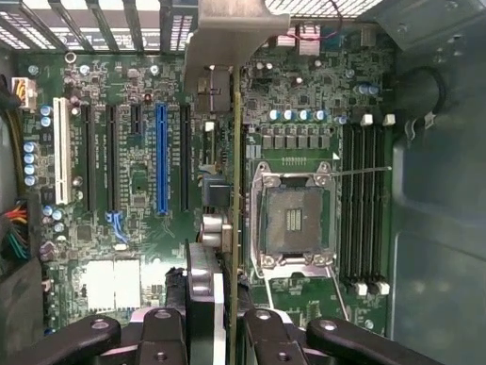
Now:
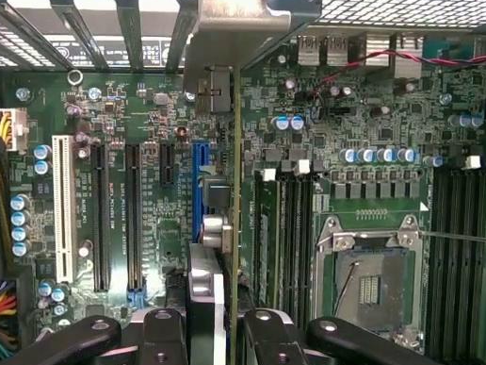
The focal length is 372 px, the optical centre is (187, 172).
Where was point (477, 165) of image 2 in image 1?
[370, 121]
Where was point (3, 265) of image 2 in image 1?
[17, 190]
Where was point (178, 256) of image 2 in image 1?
[146, 189]
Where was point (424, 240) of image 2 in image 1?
[336, 181]
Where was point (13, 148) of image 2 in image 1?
[26, 105]
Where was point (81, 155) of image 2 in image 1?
[74, 112]
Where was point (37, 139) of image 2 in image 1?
[43, 102]
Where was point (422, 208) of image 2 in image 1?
[334, 157]
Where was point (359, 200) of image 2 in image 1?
[283, 150]
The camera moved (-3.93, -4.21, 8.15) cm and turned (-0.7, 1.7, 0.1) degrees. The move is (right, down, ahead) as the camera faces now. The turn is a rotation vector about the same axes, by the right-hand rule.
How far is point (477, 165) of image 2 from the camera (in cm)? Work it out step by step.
In image 1: (370, 121)
Lens distortion: too large to triangulate
Depth by eye: about 23.2 cm
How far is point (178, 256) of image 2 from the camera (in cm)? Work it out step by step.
In image 1: (146, 189)
Lens distortion: small
Without the rotation = (146, 189) rotated by (0.7, -1.7, -0.1) degrees = (135, 185)
Shift in y = 185 - 256 = -71 px
Pixels from centre = 185 - 172 = 13 px
Depth = (focal length * move down - pixels from centre * move ahead) / shift = (372 * (-4.21) - 13 * 8.15) / (-71) = (-1566.12 - 105.95) / (-71) = -1672.07 / (-71) = 23.6 cm
